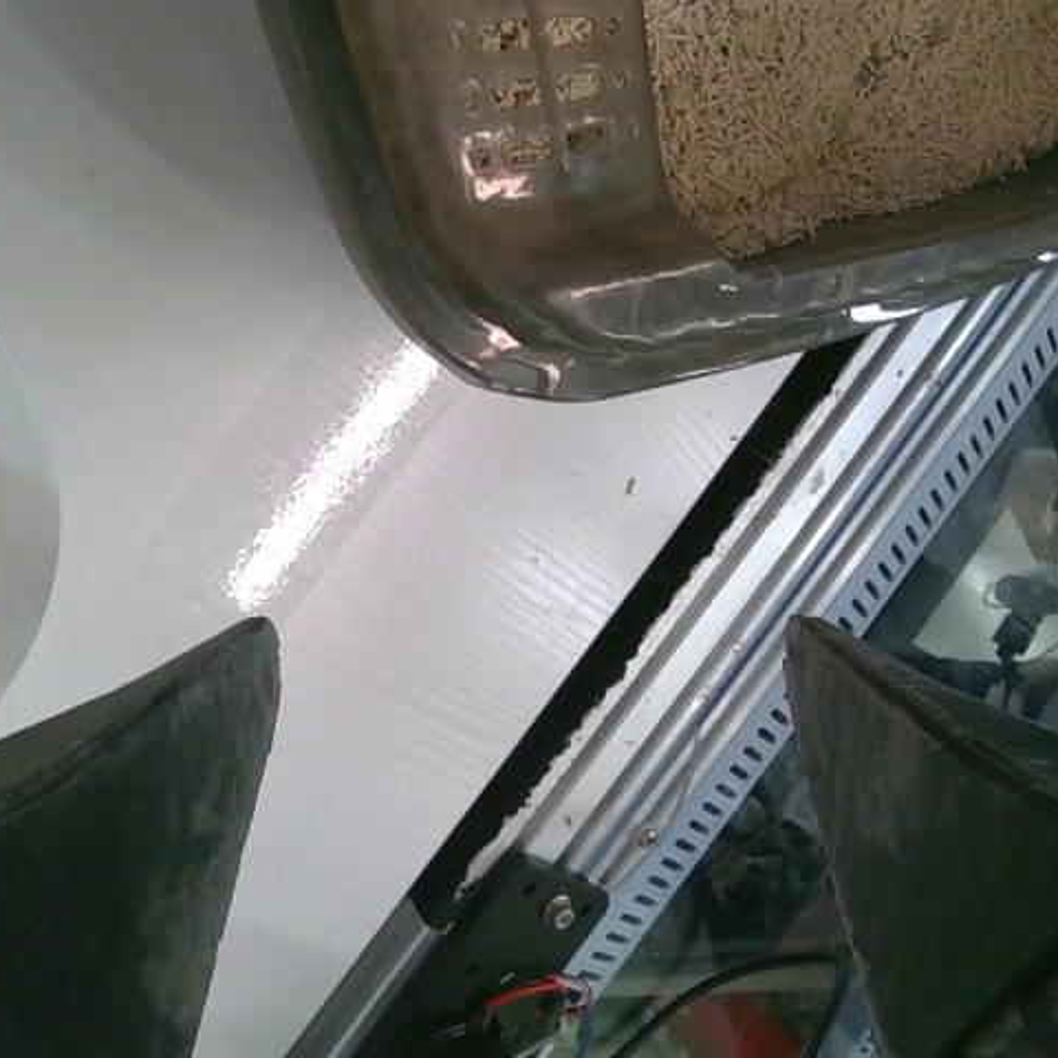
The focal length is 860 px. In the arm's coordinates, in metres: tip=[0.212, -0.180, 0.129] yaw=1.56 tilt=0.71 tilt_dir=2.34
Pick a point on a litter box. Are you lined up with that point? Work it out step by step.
Litter box: pixel (547, 270)
Spot straight below the gripper: (314, 456)
Gap right in the picture ≈ 0.027 m
Gap up in the picture ≈ 0.056 m
Picture right, in the arm's axes = (cos(yaw), sin(yaw)) = (cos(1.56), sin(1.56)) = (0.011, 1.000)
Picture up, in the arm's axes = (-sin(yaw), cos(yaw)) = (-1.000, 0.011)
Move = gap right · picture right + gap up · picture up = 0.027 · (0.011, 1.000) + 0.056 · (-1.000, 0.011) = (-0.056, 0.028) m
Goal = tip + move = (0.212, -0.180) + (-0.056, 0.028) = (0.156, -0.152) m
Distance to move = √((-0.056)² + 0.028²) = 0.063 m
Lined up (within 0.02 m)? 0.063 ≥ 0.02, so no
